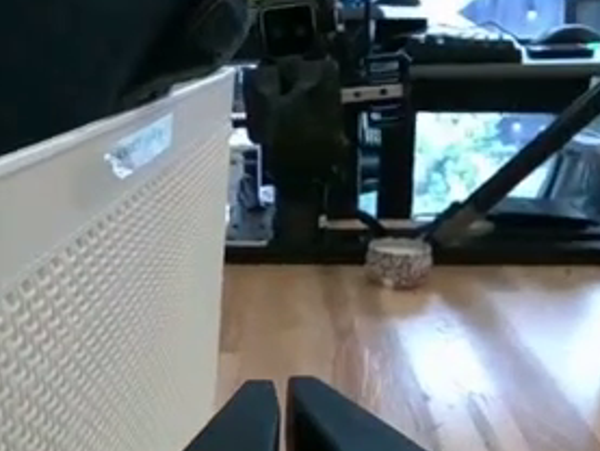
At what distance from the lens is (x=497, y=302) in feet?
2.17

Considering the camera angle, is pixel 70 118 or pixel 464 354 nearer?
pixel 70 118

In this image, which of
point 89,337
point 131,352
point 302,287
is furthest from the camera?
point 302,287

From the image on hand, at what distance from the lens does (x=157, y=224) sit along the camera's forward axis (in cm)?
21.9

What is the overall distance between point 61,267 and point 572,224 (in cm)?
77.0

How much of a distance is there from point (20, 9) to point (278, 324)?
46.2cm

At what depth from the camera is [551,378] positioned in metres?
0.52

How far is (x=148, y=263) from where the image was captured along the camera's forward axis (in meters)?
0.21

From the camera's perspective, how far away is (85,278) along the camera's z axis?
159 millimetres

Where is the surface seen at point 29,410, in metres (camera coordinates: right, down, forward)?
(-0.056, 0.038, 0.135)

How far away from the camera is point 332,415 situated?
8.7 centimetres

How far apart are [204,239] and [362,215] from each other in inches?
21.11

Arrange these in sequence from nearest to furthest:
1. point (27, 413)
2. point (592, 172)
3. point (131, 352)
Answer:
point (27, 413) < point (131, 352) < point (592, 172)

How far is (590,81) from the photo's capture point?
97.0 centimetres

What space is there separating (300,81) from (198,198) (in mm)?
324

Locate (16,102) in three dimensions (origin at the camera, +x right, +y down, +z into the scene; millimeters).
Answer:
(-68, -29, 162)

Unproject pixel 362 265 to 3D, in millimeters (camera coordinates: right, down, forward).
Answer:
(63, 44, 762)

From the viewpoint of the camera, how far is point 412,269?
0.69m

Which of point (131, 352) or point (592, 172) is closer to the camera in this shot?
point (131, 352)

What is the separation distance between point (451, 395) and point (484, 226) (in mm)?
338

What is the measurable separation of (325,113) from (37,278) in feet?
1.51

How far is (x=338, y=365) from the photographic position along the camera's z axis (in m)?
0.53

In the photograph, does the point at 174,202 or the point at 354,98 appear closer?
the point at 174,202
